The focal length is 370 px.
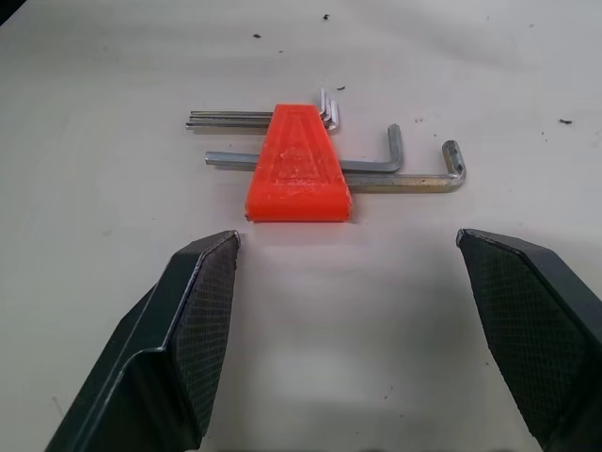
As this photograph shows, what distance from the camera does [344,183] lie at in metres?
0.10

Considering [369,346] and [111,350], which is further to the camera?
[369,346]

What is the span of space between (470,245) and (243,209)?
65mm

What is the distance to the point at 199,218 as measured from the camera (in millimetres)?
111

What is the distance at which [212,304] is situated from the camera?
75 mm

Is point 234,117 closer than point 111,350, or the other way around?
point 111,350

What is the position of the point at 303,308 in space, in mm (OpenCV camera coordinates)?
(1, 22, 97)

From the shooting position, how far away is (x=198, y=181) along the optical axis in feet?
0.39

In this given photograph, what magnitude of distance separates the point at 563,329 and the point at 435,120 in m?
0.09

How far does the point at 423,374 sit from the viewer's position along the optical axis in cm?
8.8

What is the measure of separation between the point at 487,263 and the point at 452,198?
1.45 inches

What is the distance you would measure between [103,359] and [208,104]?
0.332 feet

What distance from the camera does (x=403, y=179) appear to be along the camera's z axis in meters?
0.12

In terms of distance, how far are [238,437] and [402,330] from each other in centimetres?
4.6

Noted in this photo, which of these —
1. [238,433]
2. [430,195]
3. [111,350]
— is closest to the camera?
[111,350]

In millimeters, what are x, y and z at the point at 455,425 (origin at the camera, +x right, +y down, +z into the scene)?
(34, 44, 81)

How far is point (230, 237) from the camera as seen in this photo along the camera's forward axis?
10.0 centimetres

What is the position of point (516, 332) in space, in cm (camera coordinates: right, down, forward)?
(4.3, 2.1, 7.3)

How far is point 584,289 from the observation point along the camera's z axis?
0.07 meters

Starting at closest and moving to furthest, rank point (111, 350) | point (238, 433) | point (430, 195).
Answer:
point (111, 350) < point (238, 433) < point (430, 195)

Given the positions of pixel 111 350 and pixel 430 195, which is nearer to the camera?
pixel 111 350

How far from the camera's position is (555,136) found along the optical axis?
0.425ft
